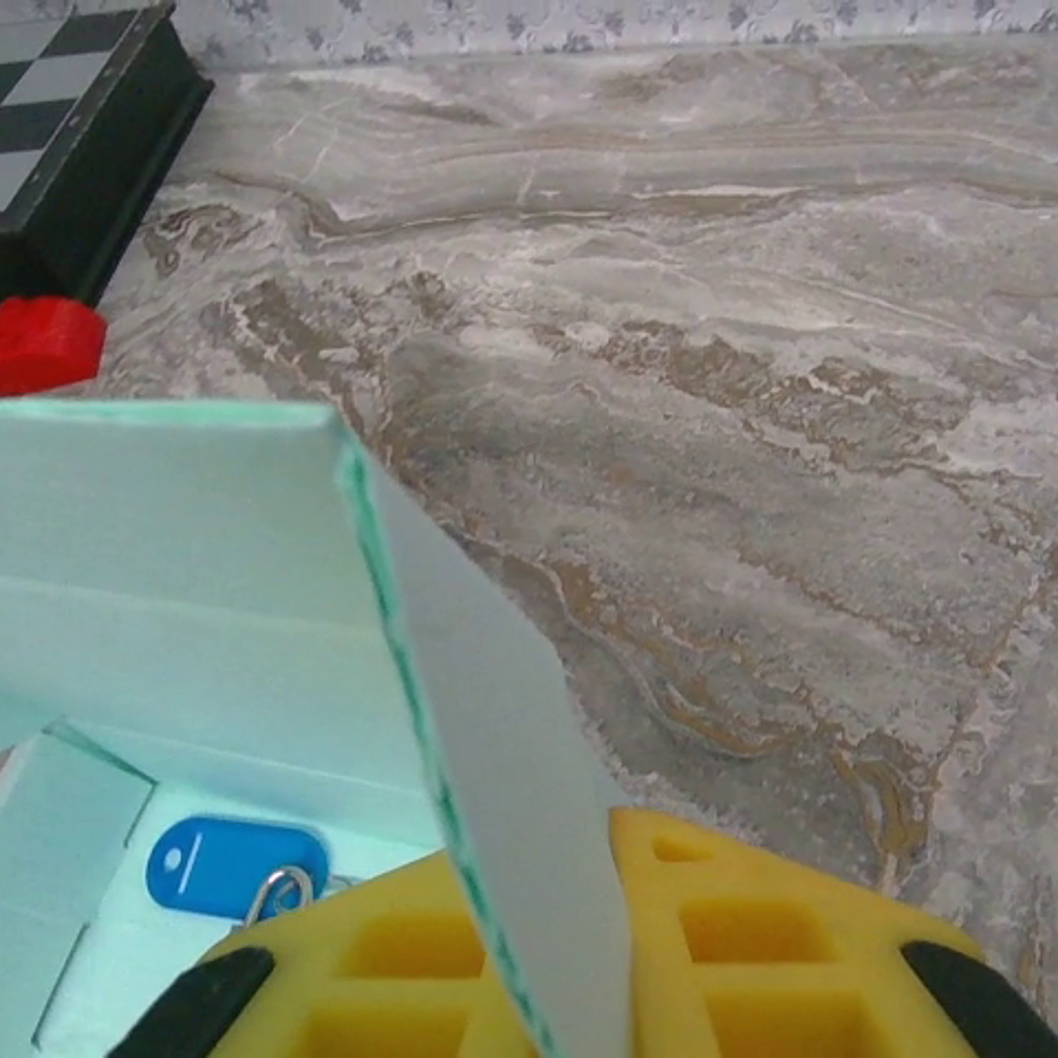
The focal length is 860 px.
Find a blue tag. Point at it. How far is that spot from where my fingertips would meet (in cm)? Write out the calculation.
Where the fingertips would meet: at (587, 855), depth ≈ 9.3 cm
Blue tag: at (210, 865), depth ≈ 20.5 cm
Forward = object depth - fingertip depth = 20.5 - 9.3 = 11.2 cm
Right of the fingertips ≈ -8.9 cm
Down from the fingertips ≈ 4.5 cm
Distance = √(forward² + right² + down²) = √(11.2² + (-8.9)² + 4.5²) = 15.0 cm
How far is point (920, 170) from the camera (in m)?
0.34
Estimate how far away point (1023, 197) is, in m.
0.32
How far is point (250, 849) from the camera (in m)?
0.20
